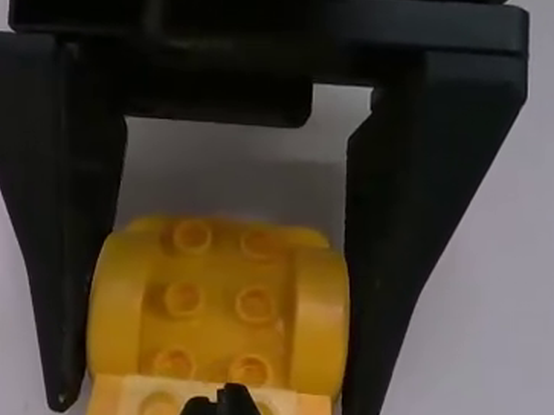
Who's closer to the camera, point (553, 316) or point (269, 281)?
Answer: Depth-wise, of point (553, 316) and point (269, 281), the nearer is point (269, 281).
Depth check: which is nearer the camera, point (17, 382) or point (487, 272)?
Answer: In the comparison between point (17, 382) and point (487, 272), the closer to the camera is point (17, 382).
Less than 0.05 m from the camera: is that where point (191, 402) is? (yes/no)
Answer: no
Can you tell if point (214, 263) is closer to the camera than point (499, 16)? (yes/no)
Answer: no
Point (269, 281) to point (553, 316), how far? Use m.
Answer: In the real scene, point (269, 281) and point (553, 316) are separated by 0.085 m, point to point.
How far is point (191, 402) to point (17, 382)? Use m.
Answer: As the crow flies, point (191, 402) to point (17, 382) is 0.075 m.
